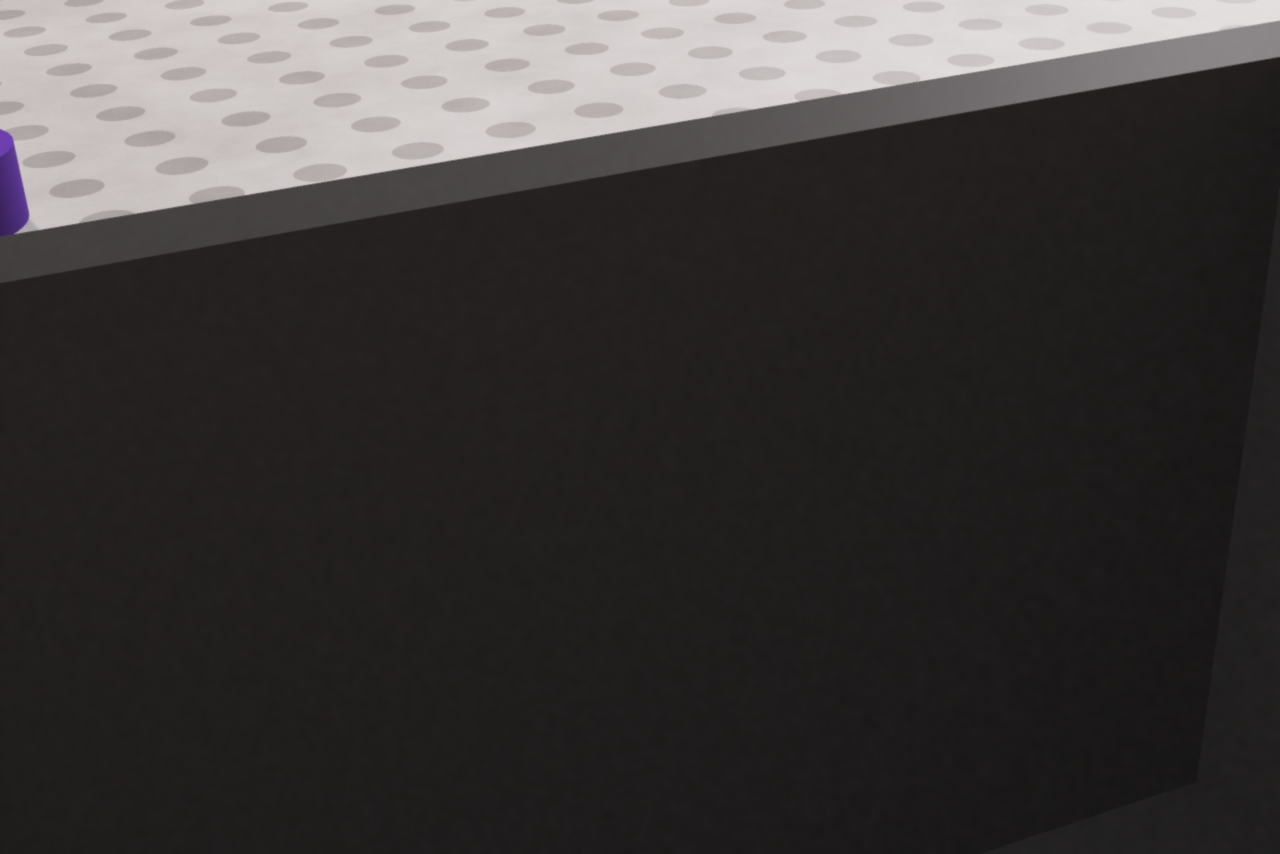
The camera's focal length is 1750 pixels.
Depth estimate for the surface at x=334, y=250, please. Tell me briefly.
About 18.3 centimeters from the camera.

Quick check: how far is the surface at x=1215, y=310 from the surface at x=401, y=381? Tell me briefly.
About 11.2 centimeters.

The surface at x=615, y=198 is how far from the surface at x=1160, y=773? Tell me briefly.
Somewhere around 13.9 centimeters.

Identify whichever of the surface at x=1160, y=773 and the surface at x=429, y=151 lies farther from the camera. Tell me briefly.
The more distant is the surface at x=429, y=151.

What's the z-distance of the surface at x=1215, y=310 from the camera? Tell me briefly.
Roughly 23.4 centimeters from the viewpoint.

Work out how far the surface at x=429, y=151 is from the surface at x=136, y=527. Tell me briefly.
I get 39.3 centimeters.

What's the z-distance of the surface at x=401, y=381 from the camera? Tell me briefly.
I'd say 19.2 centimeters.

